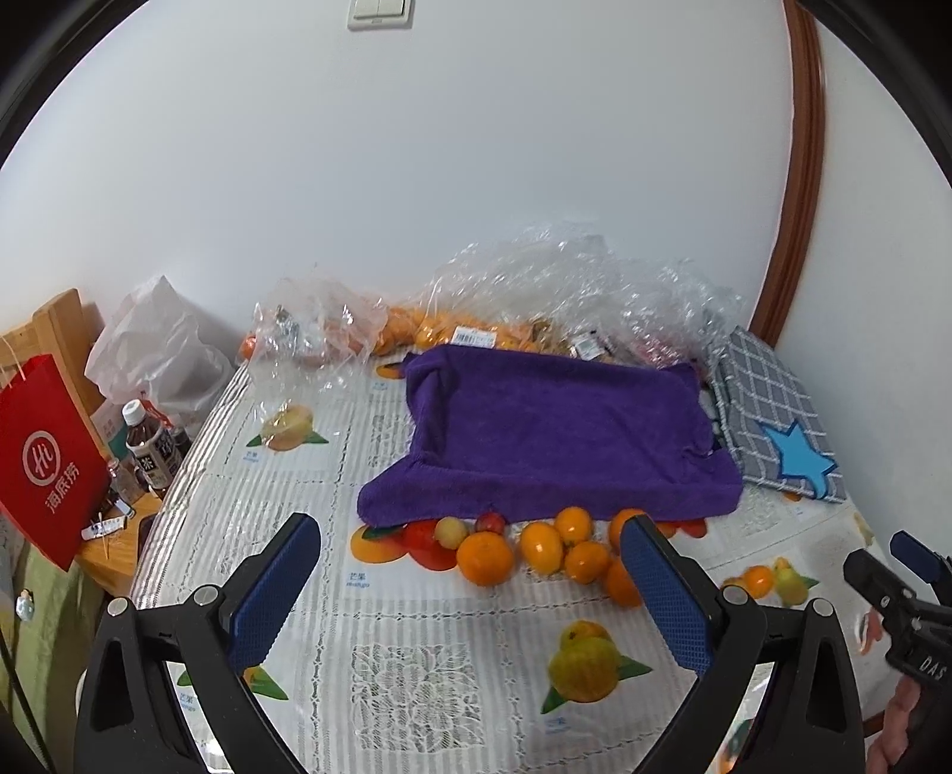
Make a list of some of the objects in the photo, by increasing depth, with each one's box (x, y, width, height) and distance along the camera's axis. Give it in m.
- orange fruit: [743, 566, 31, 34]; 0.220 m
- orange fruit: [602, 557, 41, 51]; 0.229 m
- orange fruit: [456, 531, 59, 56]; 0.238 m
- orange fruit: [565, 541, 47, 44]; 0.241 m
- orange fruit: [519, 522, 45, 54]; 0.252 m
- orange fruit: [555, 506, 38, 41]; 0.267 m
- orange fruit: [609, 508, 35, 44]; 0.271 m
- purple towel: [358, 345, 384, 181]; 0.370 m
- clear plastic bag: [248, 277, 139, 158]; 0.386 m
- gray checkered cloth: [710, 327, 136, 176]; 0.438 m
- clear plastic bag: [411, 226, 330, 141]; 0.501 m

